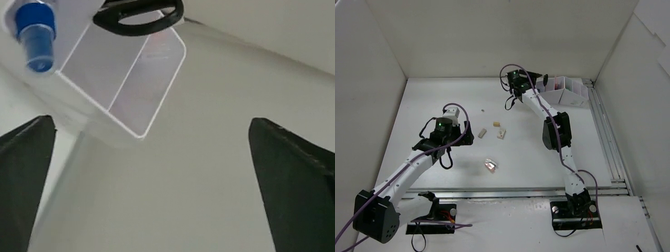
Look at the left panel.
how far is the blue-capped tube at (x=35, y=35) away from the gripper tips
(in inches) Tell me briefly.
Roughly 3.7 inches.
